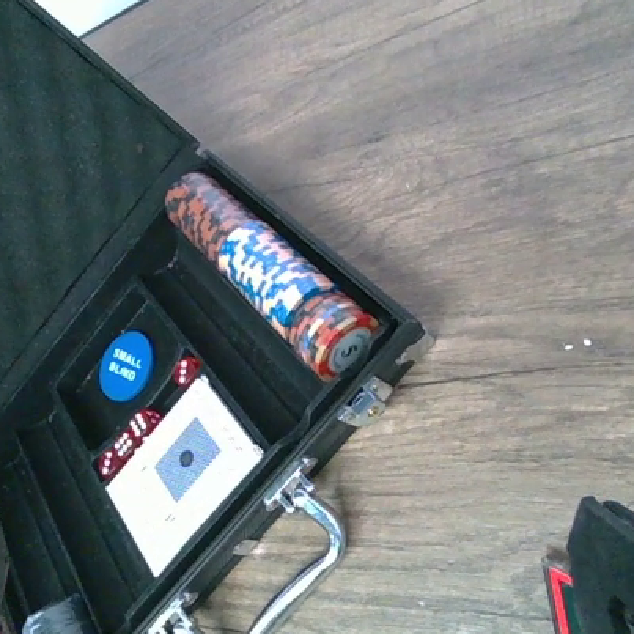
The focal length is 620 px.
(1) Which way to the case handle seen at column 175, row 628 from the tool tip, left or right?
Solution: Confirmed: left.
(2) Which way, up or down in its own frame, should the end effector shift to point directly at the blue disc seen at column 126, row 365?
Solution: It's down.
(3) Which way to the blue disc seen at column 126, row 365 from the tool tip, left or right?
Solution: Confirmed: left.
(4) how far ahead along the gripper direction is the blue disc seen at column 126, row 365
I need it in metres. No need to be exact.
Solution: Close to 0.29 m.
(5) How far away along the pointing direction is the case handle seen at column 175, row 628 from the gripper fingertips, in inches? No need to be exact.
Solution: Around 6 in to go.
